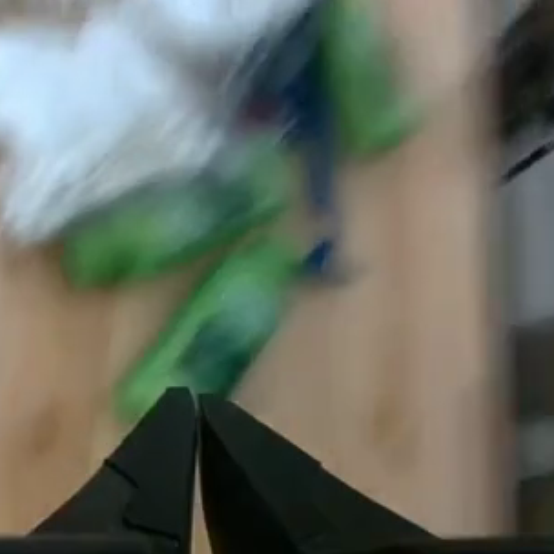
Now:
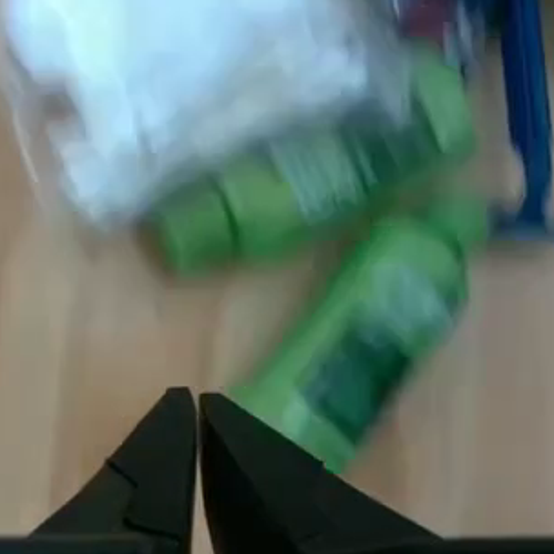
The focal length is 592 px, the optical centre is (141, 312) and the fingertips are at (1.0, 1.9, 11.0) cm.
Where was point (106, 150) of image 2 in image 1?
[35, 193]
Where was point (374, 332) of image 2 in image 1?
[224, 334]
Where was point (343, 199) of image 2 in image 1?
[198, 239]
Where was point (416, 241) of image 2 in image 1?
[250, 270]
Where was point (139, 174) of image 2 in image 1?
[57, 213]
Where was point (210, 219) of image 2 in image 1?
[106, 248]
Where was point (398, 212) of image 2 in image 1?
[237, 250]
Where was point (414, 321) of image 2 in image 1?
[250, 327]
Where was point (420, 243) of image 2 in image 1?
[253, 272]
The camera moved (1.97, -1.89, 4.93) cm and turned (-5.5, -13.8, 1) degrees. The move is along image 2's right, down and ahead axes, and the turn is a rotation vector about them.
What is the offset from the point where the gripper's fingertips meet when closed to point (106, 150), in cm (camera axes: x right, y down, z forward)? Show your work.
Same point in image 1: (35, 193)
Lens distortion: small
Corrected for the turn = (35, 193) rotated by (5.5, 13.8, -1) degrees = (175, 135)
Parallax in x = 175 - 106 = 69 px
Pixels from centre = 175 - 141 = 34 px
Depth = (focal length · move right - pixels from centre · move ahead) / parallax = (592 · 1.97 - 34 · 4.93) / 69 = (1166.24 - 167.62) / 69 = 998.62 / 69 = 14.5 cm
Right of the camera = (x - centre x) · depth / focal length = (106 - 141) · 14.5 / 592 = -0.9 cm
Down from the camera = (y - centre y) · depth / focal length = (150 - 312) · 14.5 / 592 = -4.0 cm
Offset = (right, down, depth) - fingertips = (-0.9, -4.0, 14.5) - (1.0, 1.9, 11.0) = (-1.9, -5.9, 3.5) cm
Between the fingers? no
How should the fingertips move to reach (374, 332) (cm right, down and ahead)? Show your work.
Same point in image 1: (224, 334)
Lens distortion: small
Corrected for the turn = (224, 334) rotated by (5.5, 13.8, -1) degrees = (378, 274)
Parallax in y = 274 - 332 = -58 px
Pixels from centre = 274 - 312 = -38 px
Depth = (focal length · move down - pixels from centre · move ahead) / parallax = (592 · (-1.89) - (-38) · 4.93) / (-58) = (-1118.88 - (-187.34)) / (-58) = -931.54 / (-58) = 16.1 cm
Right of the camera = (x - centre x) · depth / focal length = (374 - 141) · 16.1 / 592 = 6.3 cm
Down from the camera = (y - centre y) · depth / focal length = (332 - 312) · 16.1 / 592 = 0.5 cm
Offset = (right, down, depth) - fingertips = (6.3, 0.5, 16.1) - (1.0, 1.9, 11.0) = (5.3, -1.4, 5.1) cm
Between the fingers? no
